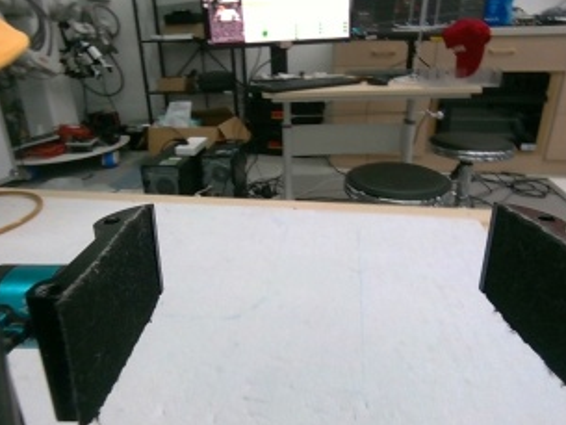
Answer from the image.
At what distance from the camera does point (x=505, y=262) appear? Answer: 0.095 meters
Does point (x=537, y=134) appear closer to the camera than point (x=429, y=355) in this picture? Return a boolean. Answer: False
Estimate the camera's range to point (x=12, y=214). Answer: 0.462 meters
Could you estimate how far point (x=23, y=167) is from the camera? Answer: 2.556 meters
